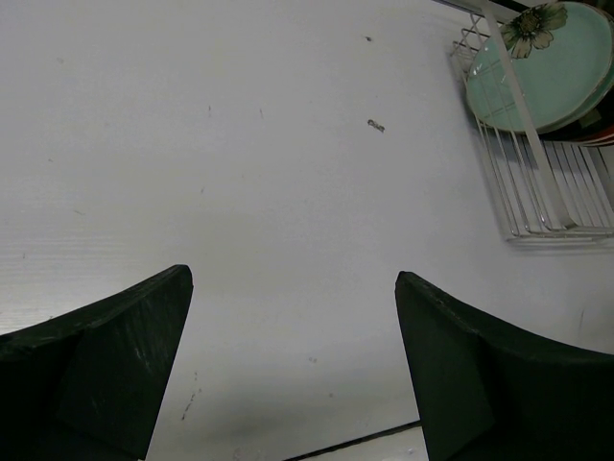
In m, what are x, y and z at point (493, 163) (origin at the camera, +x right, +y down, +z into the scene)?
(0.313, -0.118, 0.629)

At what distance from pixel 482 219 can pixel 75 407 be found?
0.591m

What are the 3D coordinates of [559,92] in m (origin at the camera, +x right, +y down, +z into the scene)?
(0.372, -0.208, 0.548)

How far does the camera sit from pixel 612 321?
0.631m

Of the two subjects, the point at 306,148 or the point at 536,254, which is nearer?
the point at 306,148

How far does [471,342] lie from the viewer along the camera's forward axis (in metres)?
0.081

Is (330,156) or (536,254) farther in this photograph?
(536,254)

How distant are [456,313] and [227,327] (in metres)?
0.301

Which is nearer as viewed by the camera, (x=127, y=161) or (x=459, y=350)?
(x=459, y=350)

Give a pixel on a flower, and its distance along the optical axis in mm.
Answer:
(531,28), 584 mm

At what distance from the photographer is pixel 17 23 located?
14.71 inches

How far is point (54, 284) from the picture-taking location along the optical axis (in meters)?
0.317

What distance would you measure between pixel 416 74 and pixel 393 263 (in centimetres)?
34.3

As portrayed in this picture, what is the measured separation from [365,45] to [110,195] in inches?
17.58

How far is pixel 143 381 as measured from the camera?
0.355ft

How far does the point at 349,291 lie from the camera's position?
43.6 cm

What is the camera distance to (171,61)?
17.08 inches

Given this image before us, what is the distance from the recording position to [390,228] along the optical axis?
19.37 inches
